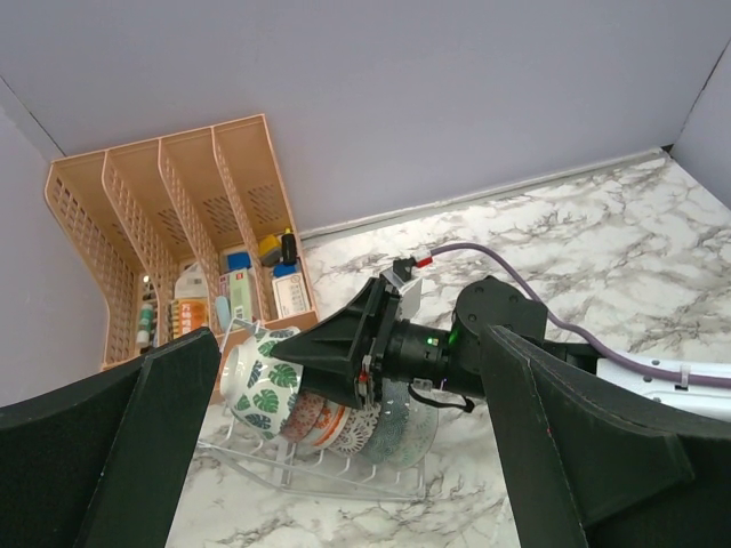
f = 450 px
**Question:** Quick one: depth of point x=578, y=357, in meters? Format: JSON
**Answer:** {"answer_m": 0.377}

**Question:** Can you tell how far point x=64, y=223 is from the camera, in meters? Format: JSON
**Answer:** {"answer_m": 0.649}

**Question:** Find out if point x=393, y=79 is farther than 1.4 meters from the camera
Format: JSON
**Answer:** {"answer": false}

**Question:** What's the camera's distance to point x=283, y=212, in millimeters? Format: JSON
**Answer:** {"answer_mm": 847}

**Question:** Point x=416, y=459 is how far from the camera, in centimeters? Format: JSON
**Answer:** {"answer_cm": 53.0}

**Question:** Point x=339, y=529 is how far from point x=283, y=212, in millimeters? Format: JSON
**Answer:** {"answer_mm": 539}

